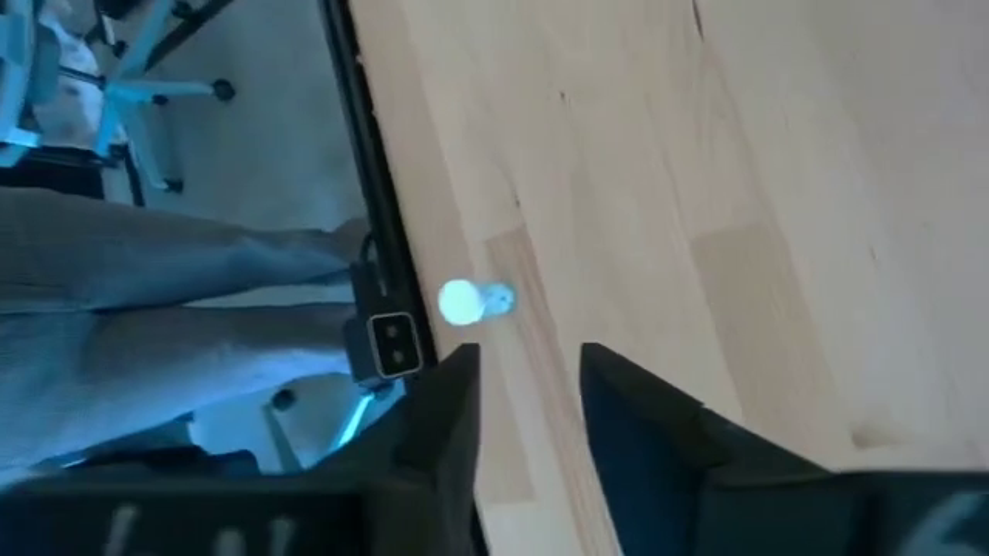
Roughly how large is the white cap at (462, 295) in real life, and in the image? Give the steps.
Real span ≈ 2.6 cm
Opposite edges: (462, 280), (462, 325)
Span in pixels = 325 - 280 = 45 px
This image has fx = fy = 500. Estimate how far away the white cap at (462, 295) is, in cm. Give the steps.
Distance from the camera = focal length × real span / span in pixels = 500 × 2.6 / 45 = 28.9 cm
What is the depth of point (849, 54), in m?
0.255
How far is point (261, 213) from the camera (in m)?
1.613
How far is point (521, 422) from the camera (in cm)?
34.0
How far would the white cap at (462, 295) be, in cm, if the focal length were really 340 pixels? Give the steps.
Distance from the camera = focal length × real span / span in pixels = 340 × 2.6 / 45 = 19.6 cm
